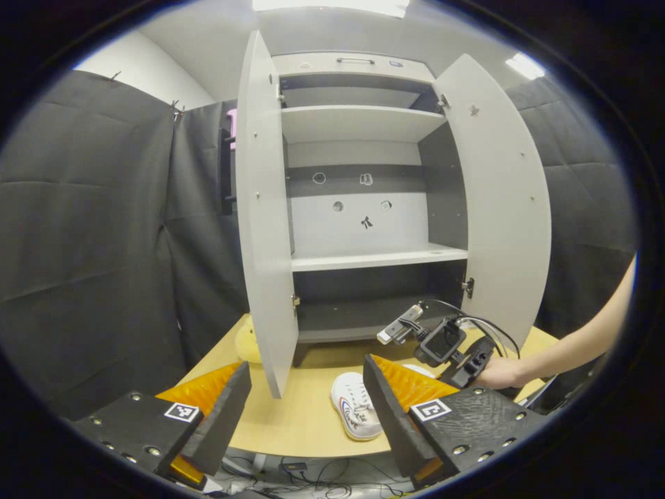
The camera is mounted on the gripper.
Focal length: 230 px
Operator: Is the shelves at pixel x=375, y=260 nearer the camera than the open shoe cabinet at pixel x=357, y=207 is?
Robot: Yes.
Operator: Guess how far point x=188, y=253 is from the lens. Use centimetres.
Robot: 96.3 cm.
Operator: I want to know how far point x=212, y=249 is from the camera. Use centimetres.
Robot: 97.1 cm.
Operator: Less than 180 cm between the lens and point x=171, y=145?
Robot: Yes.
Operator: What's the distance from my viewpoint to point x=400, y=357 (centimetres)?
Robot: 56.1 cm.
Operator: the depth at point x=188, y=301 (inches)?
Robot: 38.9 in.
